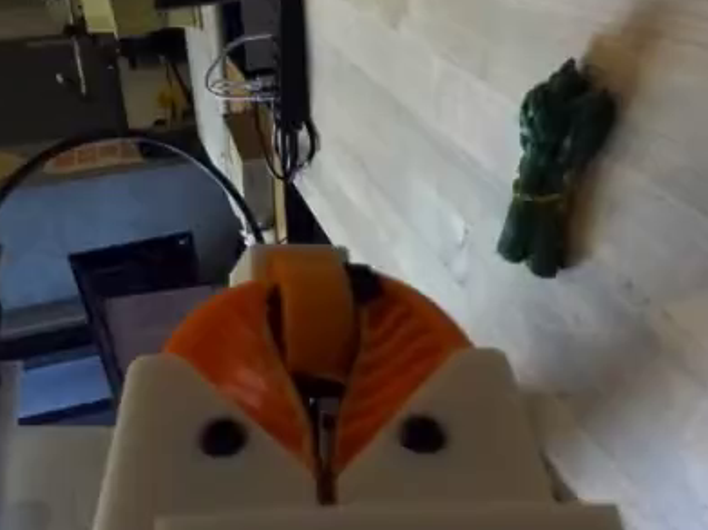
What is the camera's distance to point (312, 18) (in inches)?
26.99

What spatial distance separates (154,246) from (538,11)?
1.73 m

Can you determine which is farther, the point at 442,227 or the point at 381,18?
the point at 381,18

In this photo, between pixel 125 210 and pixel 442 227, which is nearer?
pixel 442 227

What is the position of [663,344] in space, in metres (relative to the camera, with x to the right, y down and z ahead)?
(0.131, 0.034, 0.290)

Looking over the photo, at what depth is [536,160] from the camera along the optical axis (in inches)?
11.95

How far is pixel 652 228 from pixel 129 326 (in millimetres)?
1036

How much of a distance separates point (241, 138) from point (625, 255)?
4.175ft

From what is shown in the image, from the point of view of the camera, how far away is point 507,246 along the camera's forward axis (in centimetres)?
33.4

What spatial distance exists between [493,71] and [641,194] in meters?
0.13

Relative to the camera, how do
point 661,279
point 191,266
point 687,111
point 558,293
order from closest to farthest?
point 687,111, point 661,279, point 558,293, point 191,266

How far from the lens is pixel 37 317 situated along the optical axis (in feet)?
10.21

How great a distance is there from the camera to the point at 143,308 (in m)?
1.17

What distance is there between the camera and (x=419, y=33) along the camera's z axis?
0.46 meters

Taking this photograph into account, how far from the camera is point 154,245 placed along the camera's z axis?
1928 millimetres

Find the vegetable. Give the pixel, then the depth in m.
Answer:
(554, 163), 0.302 m

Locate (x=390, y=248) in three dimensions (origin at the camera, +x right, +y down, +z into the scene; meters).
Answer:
(0.030, -0.014, 0.573)

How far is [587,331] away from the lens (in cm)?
33.7
